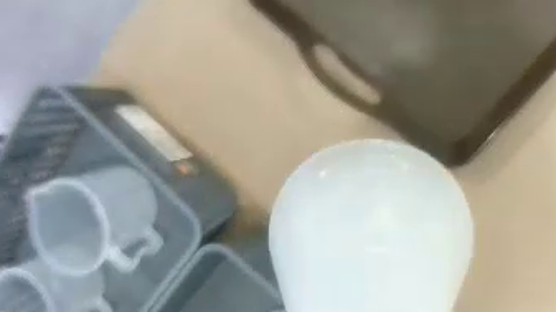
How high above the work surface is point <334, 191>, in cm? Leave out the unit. 39.1
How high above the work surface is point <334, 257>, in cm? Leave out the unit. 42.3
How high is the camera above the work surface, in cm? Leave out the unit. 58.9
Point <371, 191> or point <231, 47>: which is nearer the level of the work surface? point <231, 47>
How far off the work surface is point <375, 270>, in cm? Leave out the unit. 43.0
